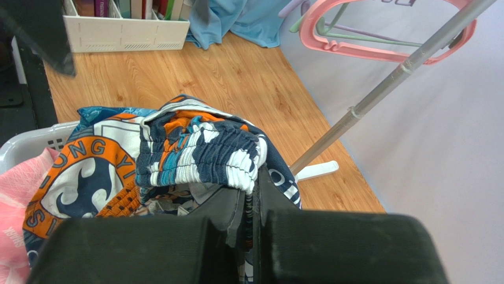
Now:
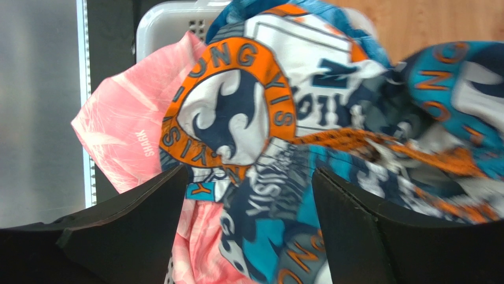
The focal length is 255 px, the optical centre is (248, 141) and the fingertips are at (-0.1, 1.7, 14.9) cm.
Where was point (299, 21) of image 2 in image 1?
[132, 121]
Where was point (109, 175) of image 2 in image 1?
out of view
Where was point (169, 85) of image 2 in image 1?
[33, 186]
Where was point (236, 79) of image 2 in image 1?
[92, 164]
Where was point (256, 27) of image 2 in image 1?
[102, 128]
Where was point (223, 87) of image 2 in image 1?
[82, 171]
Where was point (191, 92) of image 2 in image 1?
[56, 179]
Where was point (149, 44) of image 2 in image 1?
[10, 164]
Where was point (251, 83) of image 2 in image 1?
[105, 165]
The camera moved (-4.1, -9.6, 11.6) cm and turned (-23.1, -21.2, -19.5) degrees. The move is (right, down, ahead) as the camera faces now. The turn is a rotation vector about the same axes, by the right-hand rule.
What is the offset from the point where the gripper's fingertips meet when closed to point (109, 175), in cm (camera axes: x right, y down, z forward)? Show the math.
Same point in image 1: out of view, so can't triangulate
Depth by eye: about 21.1 cm
Right of the camera: about -11.7 cm
Down from the camera: about 2.9 cm
From the fingertips = (right, down, depth) - fingertips = (-11.7, 2.9, 21.1) - (-0.1, 1.7, 14.9) = (-11.6, 1.2, 6.2) cm
Would the fingertips close on that exact spot? no
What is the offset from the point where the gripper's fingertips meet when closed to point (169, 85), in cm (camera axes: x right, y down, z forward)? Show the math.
Same point in image 1: (33, 186)
Lens distortion: small
With the camera's turn undone = (33, 186) rotated by (23.1, 21.2, 19.5) degrees = (167, 34)
Disparity in y = 34 - 85 = -51 px
Pixels from centre = 34 - 141 = -107 px
Depth = (focal length * move down - pixels from centre * move ahead) / disparity = (255 * (-9.6) - (-107) * 11.6) / (-51) = (-2448 - (-1241.2)) / (-51) = -1206.8 / (-51) = 23.7 cm
Right of the camera = (x - centre x) * depth / focal length = (169 - 248) * 23.7 / 255 = -7.3 cm
Down from the camera = (y - centre y) * depth / focal length = (85 - 141) * 23.7 / 255 = -5.2 cm
From the fingertips = (right, down, depth) - fingertips = (-7.3, -5.2, 23.7) - (-0.1, 1.7, 14.9) = (-7.2, -6.9, 8.8) cm
Would the fingertips close on that exact spot? no
